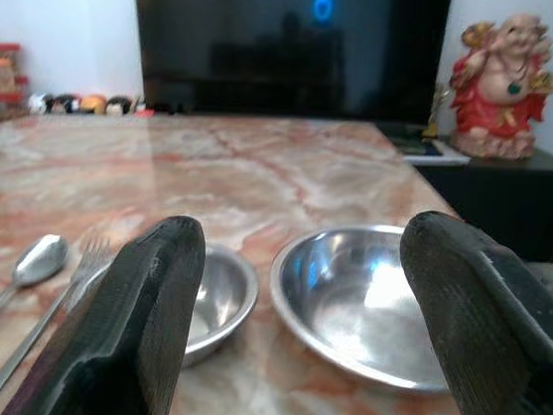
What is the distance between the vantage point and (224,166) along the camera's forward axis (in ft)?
2.12

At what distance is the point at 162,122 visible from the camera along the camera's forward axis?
935 mm

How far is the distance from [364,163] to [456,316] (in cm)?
63.0

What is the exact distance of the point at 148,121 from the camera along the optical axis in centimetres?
94.3

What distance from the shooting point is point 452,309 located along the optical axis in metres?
0.08

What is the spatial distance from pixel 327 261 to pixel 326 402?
0.11 m

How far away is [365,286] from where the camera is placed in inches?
13.11

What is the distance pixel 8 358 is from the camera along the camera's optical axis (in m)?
0.27

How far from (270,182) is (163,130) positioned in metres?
0.39

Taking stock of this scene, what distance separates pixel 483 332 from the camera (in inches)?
2.62

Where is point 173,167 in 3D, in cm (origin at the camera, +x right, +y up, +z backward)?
(-16.1, 6.2, -63.3)

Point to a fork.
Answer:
[75, 275]

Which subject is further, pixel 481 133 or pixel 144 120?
pixel 481 133

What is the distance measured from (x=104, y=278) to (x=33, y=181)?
1.937ft

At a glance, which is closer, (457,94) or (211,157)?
(211,157)

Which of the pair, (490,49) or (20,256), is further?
(490,49)

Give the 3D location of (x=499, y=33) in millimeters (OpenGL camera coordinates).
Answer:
(710, 554, -1266)

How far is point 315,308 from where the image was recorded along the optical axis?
306 millimetres
